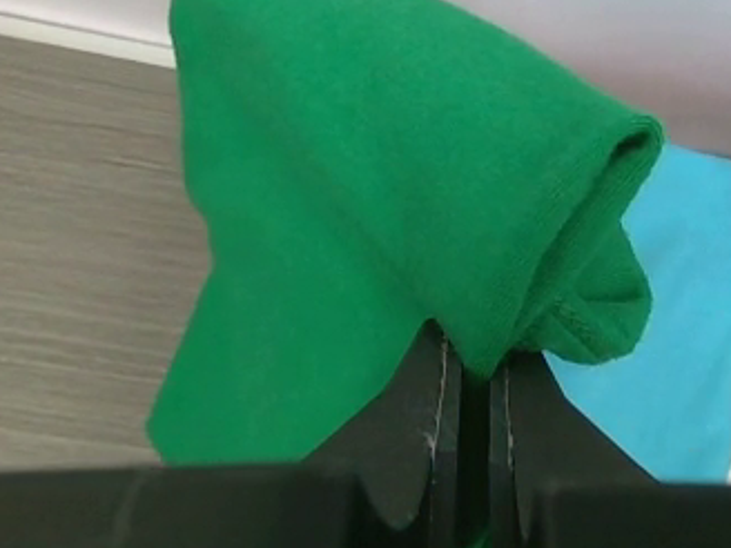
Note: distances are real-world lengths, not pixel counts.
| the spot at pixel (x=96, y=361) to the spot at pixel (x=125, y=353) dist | 0.5 inches |
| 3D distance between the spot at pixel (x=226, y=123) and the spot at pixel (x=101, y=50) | 11.5 inches |
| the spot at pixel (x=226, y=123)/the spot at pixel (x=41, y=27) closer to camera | the spot at pixel (x=226, y=123) |
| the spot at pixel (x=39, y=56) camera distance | 19.6 inches |
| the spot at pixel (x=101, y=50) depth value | 19.8 inches |
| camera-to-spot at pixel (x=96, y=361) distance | 17.8 inches |
